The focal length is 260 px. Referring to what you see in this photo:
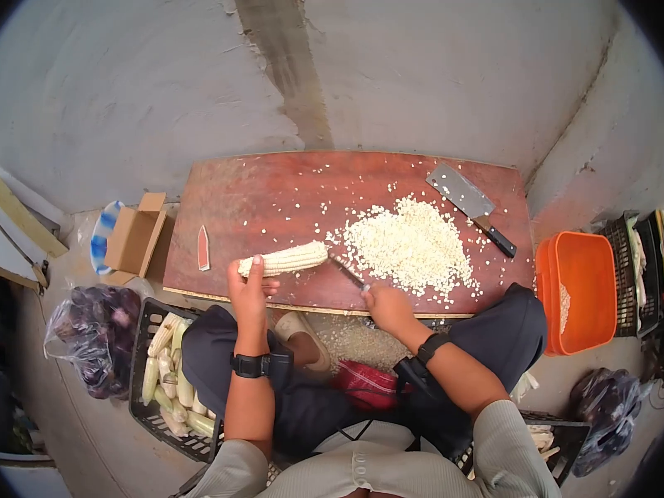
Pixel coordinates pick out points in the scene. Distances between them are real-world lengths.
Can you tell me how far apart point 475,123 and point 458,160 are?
0.125 m

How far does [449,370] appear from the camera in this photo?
334 millimetres

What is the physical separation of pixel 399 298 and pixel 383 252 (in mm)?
115

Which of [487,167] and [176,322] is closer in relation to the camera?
[487,167]

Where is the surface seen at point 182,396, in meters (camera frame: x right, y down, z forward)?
(-0.472, 0.474, 0.604)

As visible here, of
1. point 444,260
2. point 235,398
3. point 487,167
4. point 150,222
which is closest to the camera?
point 235,398

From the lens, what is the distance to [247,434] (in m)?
0.299

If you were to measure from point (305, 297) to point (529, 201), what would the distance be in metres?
0.747

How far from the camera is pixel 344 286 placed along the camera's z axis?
1.763 feet

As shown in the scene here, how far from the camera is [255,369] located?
0.339 meters

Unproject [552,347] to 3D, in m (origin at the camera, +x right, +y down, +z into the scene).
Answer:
(0.523, 0.229, 0.392)

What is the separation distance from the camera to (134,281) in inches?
34.32

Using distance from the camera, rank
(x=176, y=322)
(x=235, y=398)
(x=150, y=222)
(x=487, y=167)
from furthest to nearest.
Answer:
1. (x=150, y=222)
2. (x=176, y=322)
3. (x=487, y=167)
4. (x=235, y=398)

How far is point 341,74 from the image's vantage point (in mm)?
421

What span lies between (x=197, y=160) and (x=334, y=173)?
0.447 m

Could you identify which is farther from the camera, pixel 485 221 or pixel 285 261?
pixel 485 221

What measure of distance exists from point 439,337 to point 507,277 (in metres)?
0.286

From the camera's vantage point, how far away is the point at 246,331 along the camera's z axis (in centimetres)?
34.1

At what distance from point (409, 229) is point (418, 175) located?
152 mm

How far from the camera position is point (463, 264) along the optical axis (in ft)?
1.705

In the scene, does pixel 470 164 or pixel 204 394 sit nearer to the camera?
pixel 204 394

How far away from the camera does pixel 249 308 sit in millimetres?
343

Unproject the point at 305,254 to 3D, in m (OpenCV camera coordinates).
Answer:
(-0.045, 0.009, 0.425)
